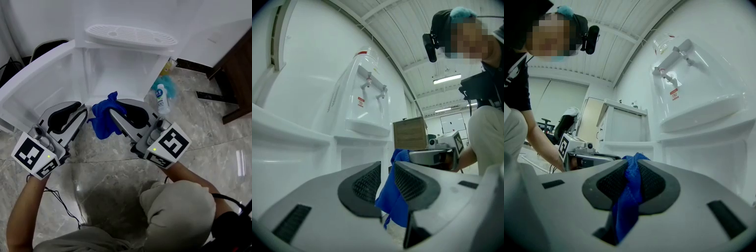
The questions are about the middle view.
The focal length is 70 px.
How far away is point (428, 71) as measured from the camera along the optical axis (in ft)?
5.62

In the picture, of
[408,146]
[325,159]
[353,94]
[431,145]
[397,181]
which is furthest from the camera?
[408,146]

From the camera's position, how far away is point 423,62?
1.47 m

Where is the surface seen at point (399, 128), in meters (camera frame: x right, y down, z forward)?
(0.314, 0.033, 1.062)

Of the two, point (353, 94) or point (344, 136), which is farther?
point (353, 94)

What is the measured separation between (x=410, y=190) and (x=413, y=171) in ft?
0.08

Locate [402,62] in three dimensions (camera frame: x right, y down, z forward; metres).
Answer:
(0.678, -1.866, 1.716)

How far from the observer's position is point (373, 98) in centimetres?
38.6

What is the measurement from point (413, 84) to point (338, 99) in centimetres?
289.0

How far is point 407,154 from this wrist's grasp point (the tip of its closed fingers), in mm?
57

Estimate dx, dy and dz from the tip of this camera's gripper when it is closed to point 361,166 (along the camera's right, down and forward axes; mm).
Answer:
(-39, -1, -19)

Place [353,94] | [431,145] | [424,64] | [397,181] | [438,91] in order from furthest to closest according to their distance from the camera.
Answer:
1. [438,91]
2. [424,64]
3. [353,94]
4. [431,145]
5. [397,181]

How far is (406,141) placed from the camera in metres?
0.96

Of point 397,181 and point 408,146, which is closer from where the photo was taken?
point 397,181

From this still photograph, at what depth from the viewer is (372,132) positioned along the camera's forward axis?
28.0cm

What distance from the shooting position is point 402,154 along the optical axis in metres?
0.14

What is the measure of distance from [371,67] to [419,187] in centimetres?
51.8

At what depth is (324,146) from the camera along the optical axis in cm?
16.7

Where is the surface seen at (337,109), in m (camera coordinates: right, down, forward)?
(-0.126, -0.051, 0.215)

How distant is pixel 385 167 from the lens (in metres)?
0.37

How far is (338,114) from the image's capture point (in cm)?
20.6

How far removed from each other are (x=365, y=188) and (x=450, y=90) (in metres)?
3.82

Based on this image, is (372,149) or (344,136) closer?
(344,136)

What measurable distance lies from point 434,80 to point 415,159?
2836 mm

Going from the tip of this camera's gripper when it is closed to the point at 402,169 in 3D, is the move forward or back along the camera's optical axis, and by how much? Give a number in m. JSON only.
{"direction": "back", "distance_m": 0.025}

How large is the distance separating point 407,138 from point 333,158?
0.95 meters

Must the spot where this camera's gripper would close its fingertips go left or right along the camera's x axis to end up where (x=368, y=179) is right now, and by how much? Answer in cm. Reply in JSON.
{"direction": "left", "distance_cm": 3.0}
